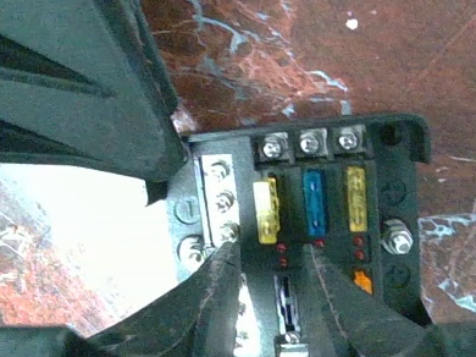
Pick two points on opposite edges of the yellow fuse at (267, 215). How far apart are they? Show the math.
Actual size ~ 2.1 cm
Endpoints: (264, 179), (271, 243)
Size in pixels = sqrt((271 - 264)**2 + (243 - 179)**2) = 64 px
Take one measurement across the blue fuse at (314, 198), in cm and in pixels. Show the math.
Actual size ~ 2.1 cm
Endpoints: (312, 170), (317, 236)
Size in pixels = sqrt((317 - 312)**2 + (236 - 170)**2) = 66 px
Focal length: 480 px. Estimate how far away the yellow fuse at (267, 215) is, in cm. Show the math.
Distance from the camera = focal length * actual size / size in pixels = 480 * 2.1 / 64 = 15.8 cm
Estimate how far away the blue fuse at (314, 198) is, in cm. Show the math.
Distance from the camera = focal length * actual size / size in pixels = 480 * 2.1 / 66 = 15.3 cm
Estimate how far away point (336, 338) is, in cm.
7.5
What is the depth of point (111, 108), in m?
0.119
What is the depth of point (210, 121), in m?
0.173
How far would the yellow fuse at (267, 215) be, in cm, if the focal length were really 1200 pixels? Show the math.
Distance from the camera = focal length * actual size / size in pixels = 1200 * 2.1 / 64 = 39.4 cm
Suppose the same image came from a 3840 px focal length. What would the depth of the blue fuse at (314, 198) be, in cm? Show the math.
Distance from the camera = focal length * actual size / size in pixels = 3840 * 2.1 / 66 = 122.2 cm
